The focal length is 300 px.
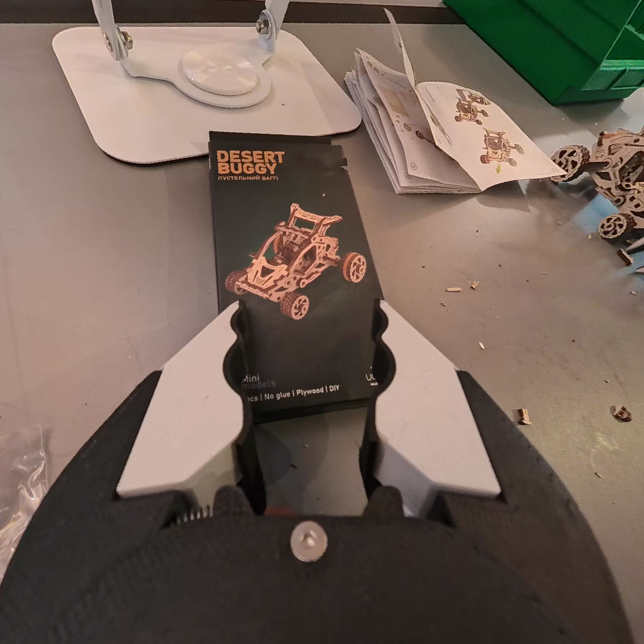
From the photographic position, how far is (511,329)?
0.727 feet

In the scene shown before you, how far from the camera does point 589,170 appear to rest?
316 mm

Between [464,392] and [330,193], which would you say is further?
[330,193]

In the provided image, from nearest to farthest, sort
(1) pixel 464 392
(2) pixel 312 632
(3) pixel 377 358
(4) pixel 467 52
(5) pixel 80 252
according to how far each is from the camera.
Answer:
(2) pixel 312 632 → (1) pixel 464 392 → (3) pixel 377 358 → (5) pixel 80 252 → (4) pixel 467 52

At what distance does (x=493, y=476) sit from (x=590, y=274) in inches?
11.68

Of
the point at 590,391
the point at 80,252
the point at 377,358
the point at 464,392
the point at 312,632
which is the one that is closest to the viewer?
the point at 312,632

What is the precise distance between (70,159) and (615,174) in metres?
0.46

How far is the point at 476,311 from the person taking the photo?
8.72 inches

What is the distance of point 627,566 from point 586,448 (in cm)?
6.0

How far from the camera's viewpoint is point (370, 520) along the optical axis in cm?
5.1

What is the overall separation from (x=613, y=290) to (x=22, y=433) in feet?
1.37

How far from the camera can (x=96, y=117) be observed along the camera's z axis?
213 mm

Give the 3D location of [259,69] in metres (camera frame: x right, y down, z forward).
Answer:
(-0.058, -0.229, 0.280)

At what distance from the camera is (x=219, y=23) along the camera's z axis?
1.038ft

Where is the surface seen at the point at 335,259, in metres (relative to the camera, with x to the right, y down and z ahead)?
(0.008, -0.037, 0.179)

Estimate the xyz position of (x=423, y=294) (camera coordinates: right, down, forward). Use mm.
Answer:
(72, -19, 217)

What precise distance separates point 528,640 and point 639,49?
28.96 inches

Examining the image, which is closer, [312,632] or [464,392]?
[312,632]

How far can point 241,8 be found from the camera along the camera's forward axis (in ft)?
1.12

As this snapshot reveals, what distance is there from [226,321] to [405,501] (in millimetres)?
83

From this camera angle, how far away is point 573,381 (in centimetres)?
21.3

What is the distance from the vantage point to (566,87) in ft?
1.29

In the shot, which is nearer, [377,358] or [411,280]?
[377,358]
